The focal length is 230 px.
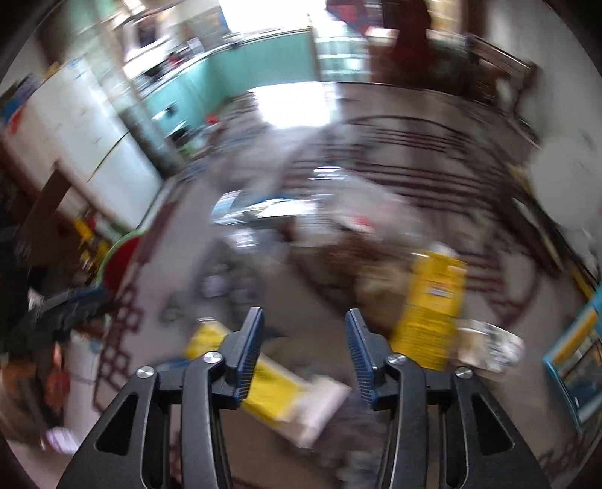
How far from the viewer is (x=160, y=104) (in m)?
1.45

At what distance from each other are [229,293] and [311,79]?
2.64 meters

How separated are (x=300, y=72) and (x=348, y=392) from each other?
2.75 metres

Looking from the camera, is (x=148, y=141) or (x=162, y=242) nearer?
(x=162, y=242)

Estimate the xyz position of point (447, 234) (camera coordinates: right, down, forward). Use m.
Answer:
(0.186, -0.025, 0.253)

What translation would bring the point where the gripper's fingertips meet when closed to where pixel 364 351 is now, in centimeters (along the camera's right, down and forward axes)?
(2.4, 0.2, -4.5)

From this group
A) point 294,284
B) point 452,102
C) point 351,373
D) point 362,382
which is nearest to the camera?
point 362,382

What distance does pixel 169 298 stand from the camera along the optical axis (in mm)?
280

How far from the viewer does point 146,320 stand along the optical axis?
0.27m

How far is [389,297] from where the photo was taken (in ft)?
0.70

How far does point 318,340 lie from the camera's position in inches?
8.85

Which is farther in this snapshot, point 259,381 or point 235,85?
point 235,85

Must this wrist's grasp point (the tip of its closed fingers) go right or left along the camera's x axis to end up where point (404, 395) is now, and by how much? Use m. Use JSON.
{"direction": "right", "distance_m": 0.031}

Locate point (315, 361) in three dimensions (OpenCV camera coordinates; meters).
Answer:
(0.013, 0.108, 0.215)

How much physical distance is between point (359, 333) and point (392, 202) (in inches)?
6.76

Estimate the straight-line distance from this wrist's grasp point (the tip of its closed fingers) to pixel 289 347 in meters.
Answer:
0.12

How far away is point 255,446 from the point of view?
6.98 inches

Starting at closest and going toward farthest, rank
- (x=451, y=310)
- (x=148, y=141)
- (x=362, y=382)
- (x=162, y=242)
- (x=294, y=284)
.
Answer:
(x=362, y=382) < (x=451, y=310) < (x=294, y=284) < (x=162, y=242) < (x=148, y=141)

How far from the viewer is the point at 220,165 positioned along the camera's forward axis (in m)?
0.40

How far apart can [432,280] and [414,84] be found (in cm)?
110.0

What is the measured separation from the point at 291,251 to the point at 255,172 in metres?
0.18

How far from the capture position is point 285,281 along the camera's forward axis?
263 mm

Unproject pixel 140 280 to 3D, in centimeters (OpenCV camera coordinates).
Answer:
(-25.7, 4.2, 30.5)

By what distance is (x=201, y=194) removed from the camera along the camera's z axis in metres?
0.37

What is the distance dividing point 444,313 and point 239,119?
0.57 meters

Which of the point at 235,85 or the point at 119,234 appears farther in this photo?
the point at 235,85

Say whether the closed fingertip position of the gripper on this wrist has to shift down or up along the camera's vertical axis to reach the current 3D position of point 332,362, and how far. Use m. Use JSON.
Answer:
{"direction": "down", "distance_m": 0.071}
